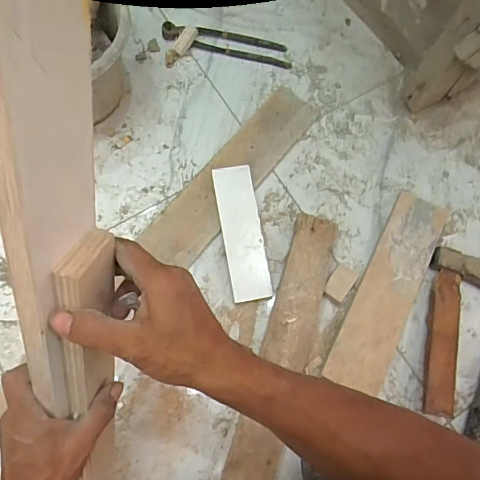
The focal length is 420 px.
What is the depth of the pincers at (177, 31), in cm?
75.8
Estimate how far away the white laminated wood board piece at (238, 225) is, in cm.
63.6
